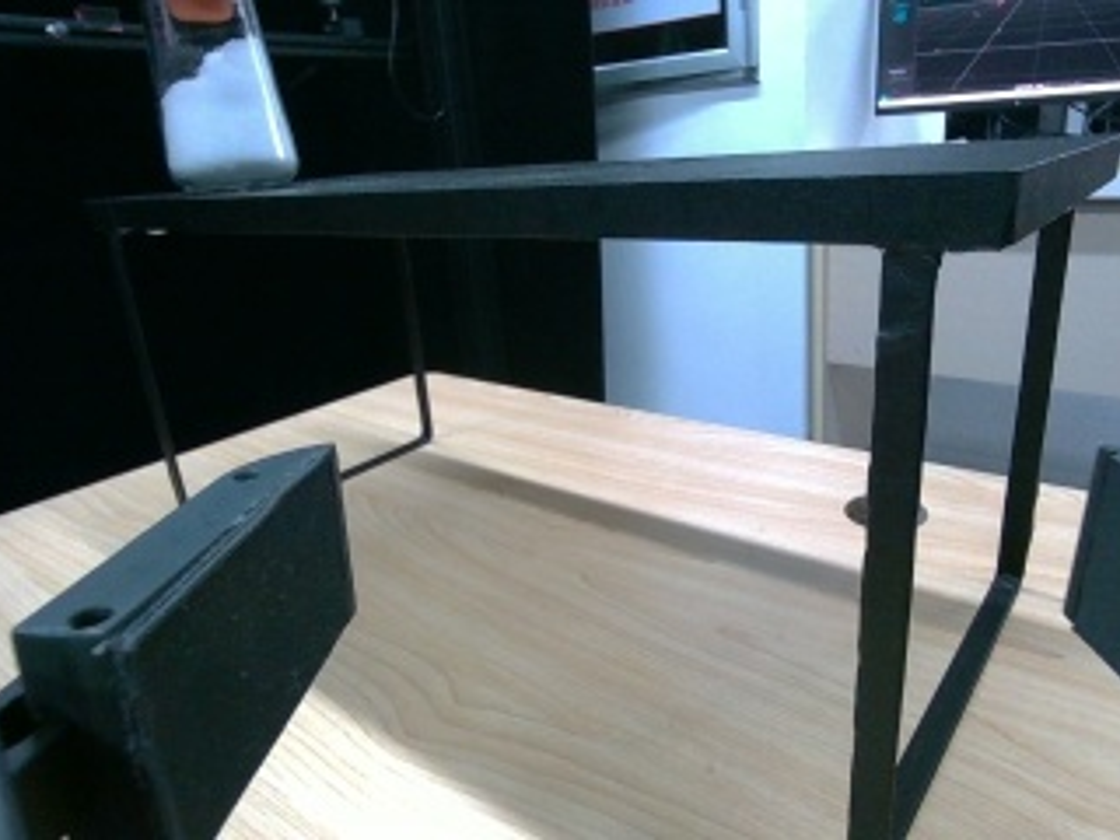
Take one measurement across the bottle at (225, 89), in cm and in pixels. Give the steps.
True span ≈ 4.4 cm
Edge pixels: (161, 101), (271, 82)
Span in pixels = √((271 − 161)² + (101 − 82)²) = 112 px
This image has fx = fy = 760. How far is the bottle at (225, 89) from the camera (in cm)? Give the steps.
Depth = focal length × true span ÷ span in pixels = 760 × 4.4 ÷ 112 = 29.9 cm
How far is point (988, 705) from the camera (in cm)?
26.5
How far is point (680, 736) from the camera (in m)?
0.256
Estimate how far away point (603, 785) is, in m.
0.235
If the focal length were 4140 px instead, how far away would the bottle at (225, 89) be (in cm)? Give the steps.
Depth = focal length × true span ÷ span in pixels = 4140 × 4.4 ÷ 112 = 162.6 cm
